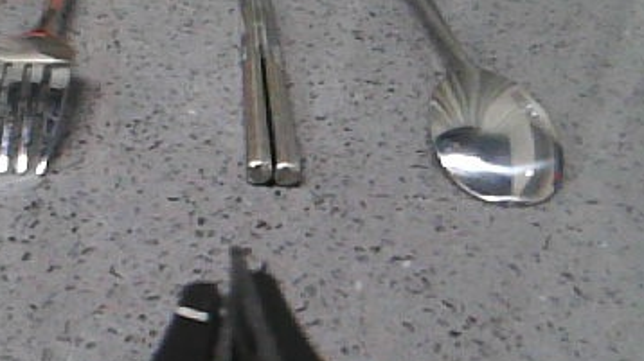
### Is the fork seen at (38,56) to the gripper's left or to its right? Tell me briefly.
Going by the photo, left.

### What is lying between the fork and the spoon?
A pair of metal chopsticks is lying between them.

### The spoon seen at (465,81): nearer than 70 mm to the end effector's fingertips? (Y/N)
N

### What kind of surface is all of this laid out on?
A speckled grey countertop

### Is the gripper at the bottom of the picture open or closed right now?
The gripper looks closed.

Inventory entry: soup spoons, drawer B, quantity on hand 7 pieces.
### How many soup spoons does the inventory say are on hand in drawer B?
The inventory lists 7 pieces on hand.

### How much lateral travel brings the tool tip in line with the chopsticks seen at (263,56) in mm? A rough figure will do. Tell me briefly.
About 10 mm right, I think.

